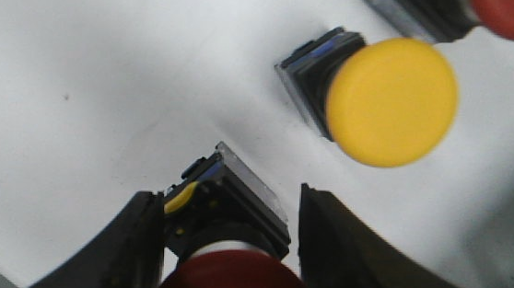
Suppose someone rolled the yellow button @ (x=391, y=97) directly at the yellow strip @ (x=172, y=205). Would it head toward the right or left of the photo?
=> left
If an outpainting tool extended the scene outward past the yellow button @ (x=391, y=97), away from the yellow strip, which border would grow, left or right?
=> right
